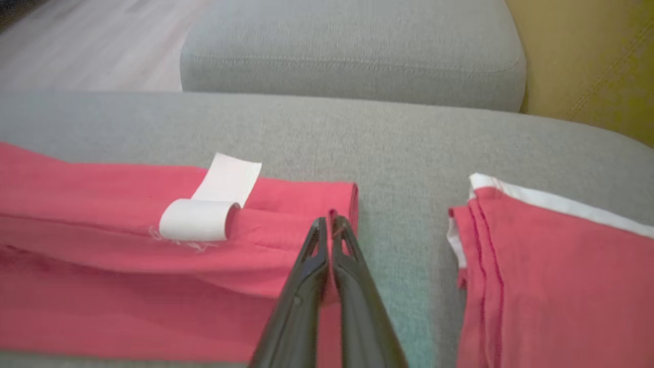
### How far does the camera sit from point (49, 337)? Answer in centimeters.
13.5 centimeters

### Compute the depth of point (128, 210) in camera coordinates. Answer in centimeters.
13.3 centimeters

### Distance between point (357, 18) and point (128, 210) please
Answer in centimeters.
38.1 centimeters

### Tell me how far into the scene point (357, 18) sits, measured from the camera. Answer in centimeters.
35.6 centimeters

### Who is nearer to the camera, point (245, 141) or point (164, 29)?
point (245, 141)

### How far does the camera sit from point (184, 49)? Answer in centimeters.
39.3 centimeters

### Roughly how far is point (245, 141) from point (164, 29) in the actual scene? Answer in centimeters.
132.7 centimeters

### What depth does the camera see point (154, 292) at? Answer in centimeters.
14.4 centimeters

